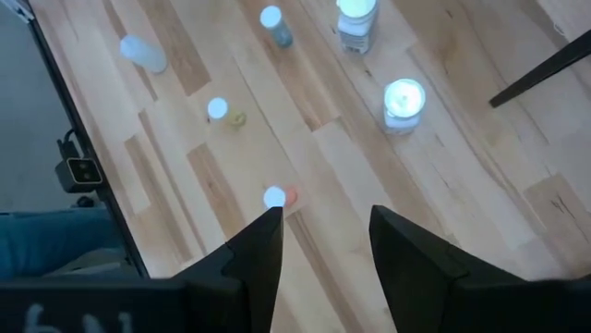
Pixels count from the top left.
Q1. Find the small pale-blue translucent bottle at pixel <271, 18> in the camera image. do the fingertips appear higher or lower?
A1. lower

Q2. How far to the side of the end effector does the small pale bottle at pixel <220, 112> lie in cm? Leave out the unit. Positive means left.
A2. +10.9

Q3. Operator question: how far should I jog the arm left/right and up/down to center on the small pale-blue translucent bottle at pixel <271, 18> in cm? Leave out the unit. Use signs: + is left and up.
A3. [+4.5, +10.0]

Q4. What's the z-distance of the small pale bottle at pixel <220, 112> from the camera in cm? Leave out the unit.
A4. 36.6

